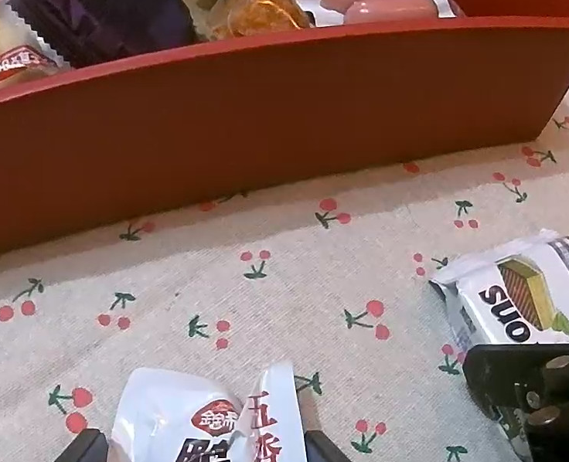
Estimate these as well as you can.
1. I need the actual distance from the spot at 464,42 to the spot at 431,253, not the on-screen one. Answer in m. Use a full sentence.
The estimated distance from the spot at 431,253 to the spot at 464,42 is 0.075 meters.
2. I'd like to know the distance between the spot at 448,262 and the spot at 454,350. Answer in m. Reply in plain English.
Straight-line distance, the spot at 448,262 to the spot at 454,350: 0.034 meters.
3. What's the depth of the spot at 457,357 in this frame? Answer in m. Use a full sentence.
The z-distance from the camera to the spot at 457,357 is 0.181 meters.
